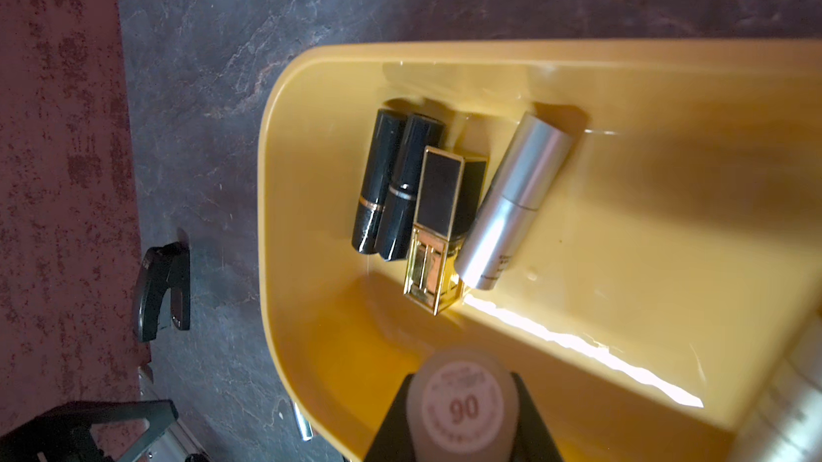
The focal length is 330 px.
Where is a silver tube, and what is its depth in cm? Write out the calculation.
Position in the image: (537, 149)
Opposite edges: (468, 285), (549, 125)
Apparent span = sqrt((549 - 468)**2 + (285 - 125)**2) = 179 px
Physical span ~ 7.4 cm
Distance from the camera = focal length * physical span / apparent span = 330 * 7.4 / 179 = 13.6 cm
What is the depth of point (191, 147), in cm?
34.7
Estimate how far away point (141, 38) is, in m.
0.381
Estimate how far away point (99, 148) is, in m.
0.461
